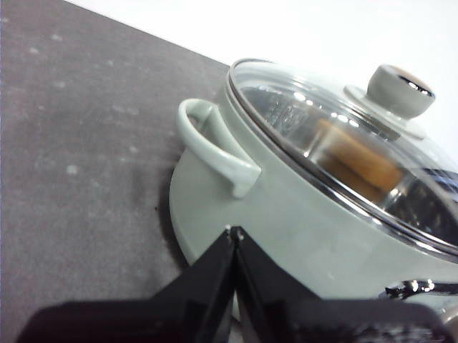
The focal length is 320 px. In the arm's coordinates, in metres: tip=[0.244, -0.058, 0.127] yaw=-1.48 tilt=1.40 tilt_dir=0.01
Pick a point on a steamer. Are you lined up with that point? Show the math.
Steamer: pixel (286, 214)
Where the gripper would land if lowered straight down: below the image
Error right in the image ≈ 0.037 m
Error up in the image ≈ 0.045 m
Image right, in the arm's axes = (cos(yaw), sin(yaw)) = (cos(-1.48), sin(-1.48)) = (0.091, -0.996)
Image up, in the arm's axes = (-sin(yaw), cos(yaw)) = (0.996, 0.091)
Move = error right * image right + error up * image up = 0.037 * (0.091, -0.996) + 0.045 * (0.996, 0.091) = (0.048, -0.033) m
Goal = tip + move = (0.244, -0.058) + (0.048, -0.033) = (0.292, -0.091) m
Length of the move = sqrt(0.048^2 + (-0.033)^2) = 0.058 m
Lined up (within 0.02 m)? 0.058 >= 0.02, so no
